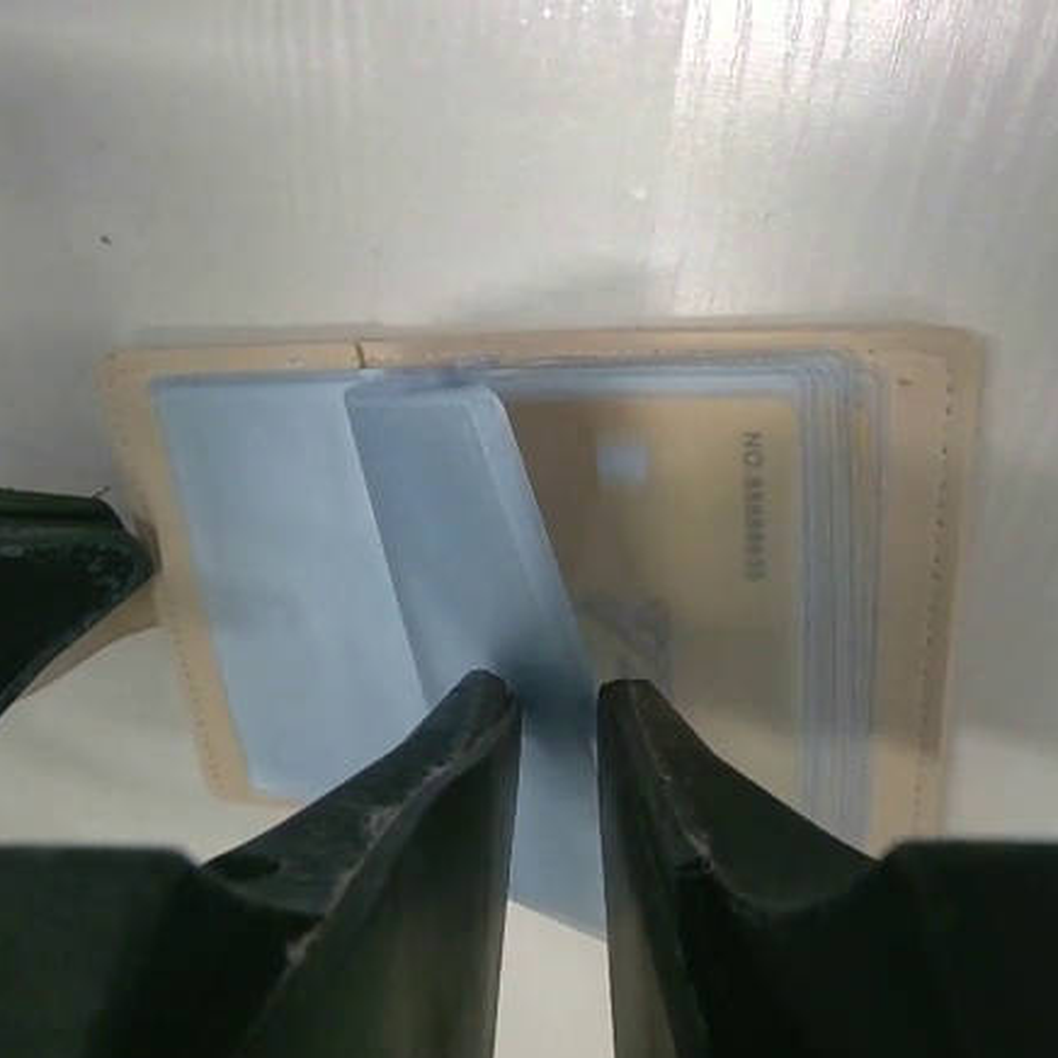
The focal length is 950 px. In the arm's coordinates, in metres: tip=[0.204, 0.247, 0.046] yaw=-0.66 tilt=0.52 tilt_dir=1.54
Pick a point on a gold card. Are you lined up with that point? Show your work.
Gold card: at (666, 496)
Going straight down, the gripper lands at: (565, 693)
Error right in the picture ≈ 0.007 m
Error up in the picture ≈ 0.022 m
Picture right, in the arm's axes = (cos(yaw), sin(yaw)) = (cos(-0.66), sin(-0.66)) = (0.790, -0.613)
Picture up, in the arm's axes = (-sin(yaw), cos(yaw)) = (0.613, 0.790)
Move = error right × picture right + error up × picture up = 0.007 × (0.790, -0.613) + 0.022 × (0.613, 0.790) = (0.019, 0.013) m
New position = tip + move = (0.204, 0.247) + (0.019, 0.013) = (0.223, 0.260) m
Distance to move = √(0.019² + 0.013²) = 0.023 m
Lined up (within 0.02 m)? 0.023 ≥ 0.02, so no
